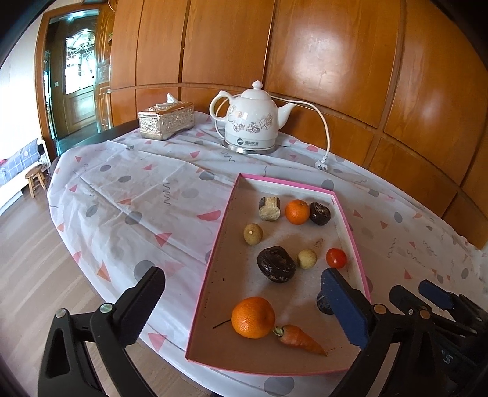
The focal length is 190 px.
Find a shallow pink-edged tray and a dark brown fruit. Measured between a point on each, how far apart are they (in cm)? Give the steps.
Shallow pink-edged tray: at (234, 277), depth ≈ 21.1 cm
Dark brown fruit: at (277, 265), depth ≈ 19.6 cm
Difference across the image ≈ 5.1 cm
Depth difference = 21.1 − 19.6 = 1.5 cm
Straight-line distance = √(difference across the image² + depth difference²) = √(5.1² + 1.5²) = 5.3 cm
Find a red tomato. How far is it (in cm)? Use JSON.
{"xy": [336, 258], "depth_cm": 22.3}
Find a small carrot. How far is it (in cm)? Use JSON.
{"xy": [290, 335], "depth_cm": 14.6}
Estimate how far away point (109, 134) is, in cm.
57.1
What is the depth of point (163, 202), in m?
0.303
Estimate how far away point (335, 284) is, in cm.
8.5
